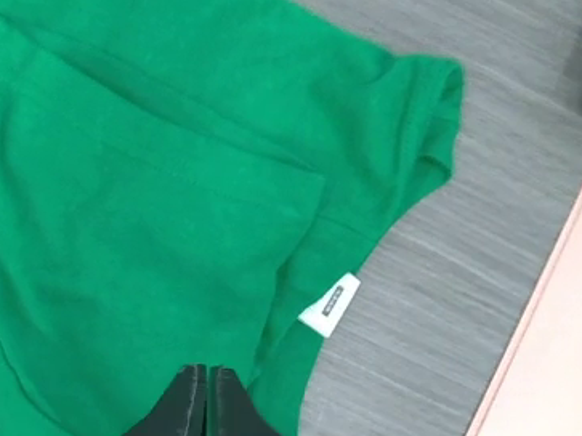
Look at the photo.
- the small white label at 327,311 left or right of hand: right
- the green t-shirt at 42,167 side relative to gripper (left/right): left
